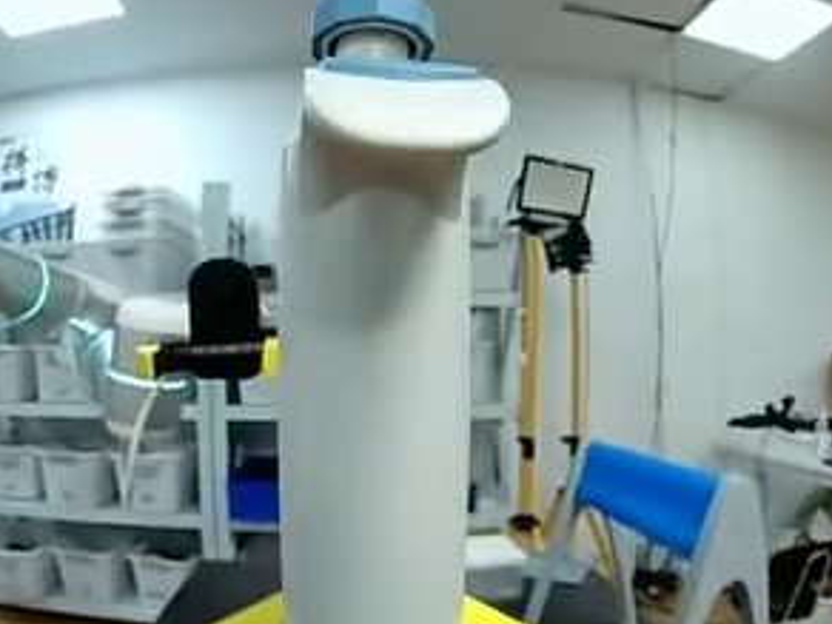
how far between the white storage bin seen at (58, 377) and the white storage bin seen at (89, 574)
About 81.1 cm
